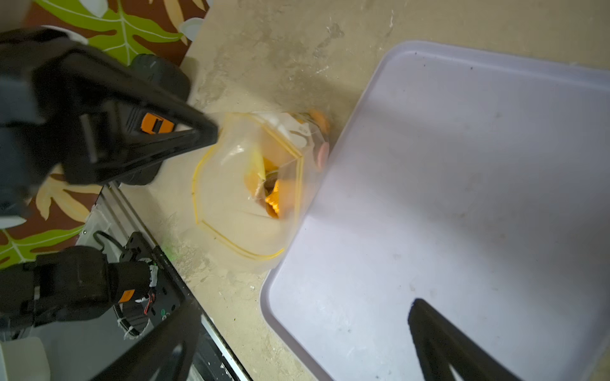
### Judging from the image, how far is the spot at [552, 163] from the spot at [159, 297], in inches?
roughly 21.5 in

### How far is the spot at [552, 163] from where the picture was taken, in inches?
roughly 7.7 in

### Depth reading at the spot at [159, 297], in inches?
roughly 14.6 in

### Tell me how far it is between the spot at [414, 216] and the spot at [228, 53]. Report lengths in inches.
roughly 17.3 in

